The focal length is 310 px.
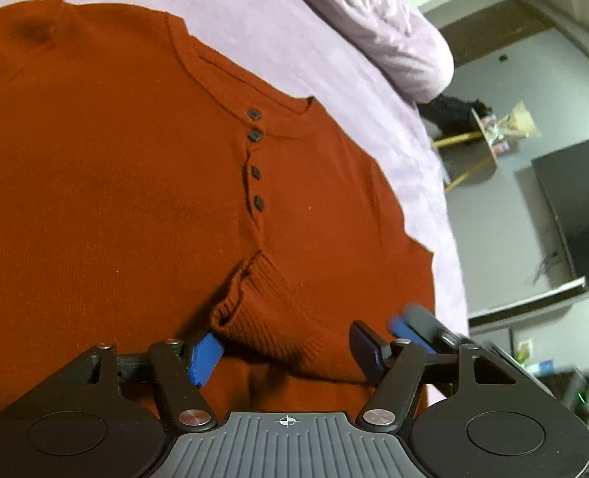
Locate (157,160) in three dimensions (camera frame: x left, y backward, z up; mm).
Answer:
(77, -161, 45)

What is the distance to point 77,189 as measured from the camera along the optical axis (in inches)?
4.72

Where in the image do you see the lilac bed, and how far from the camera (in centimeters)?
(327, 59), 44.3 centimeters

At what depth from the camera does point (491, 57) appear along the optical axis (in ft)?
7.177

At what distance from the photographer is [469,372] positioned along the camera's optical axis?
0.242 ft

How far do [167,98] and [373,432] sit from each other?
21.1 centimetres

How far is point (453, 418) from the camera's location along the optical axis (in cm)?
5.5

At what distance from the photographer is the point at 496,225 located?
1.752 meters

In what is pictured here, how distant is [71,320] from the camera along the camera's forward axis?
0.099 meters

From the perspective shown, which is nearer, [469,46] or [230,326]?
[230,326]

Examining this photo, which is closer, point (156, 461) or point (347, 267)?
point (156, 461)

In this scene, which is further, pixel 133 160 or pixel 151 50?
pixel 151 50

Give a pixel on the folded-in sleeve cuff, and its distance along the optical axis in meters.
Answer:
(268,322), 0.157 meters

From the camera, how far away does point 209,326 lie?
14.4cm

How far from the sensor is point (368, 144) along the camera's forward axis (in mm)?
424

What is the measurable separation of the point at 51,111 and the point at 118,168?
0.054 m

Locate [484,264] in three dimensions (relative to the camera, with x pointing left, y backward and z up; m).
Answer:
(-1.209, -1.721, -0.152)

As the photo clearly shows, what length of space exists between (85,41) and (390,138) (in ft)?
1.597

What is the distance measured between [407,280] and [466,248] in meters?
1.815
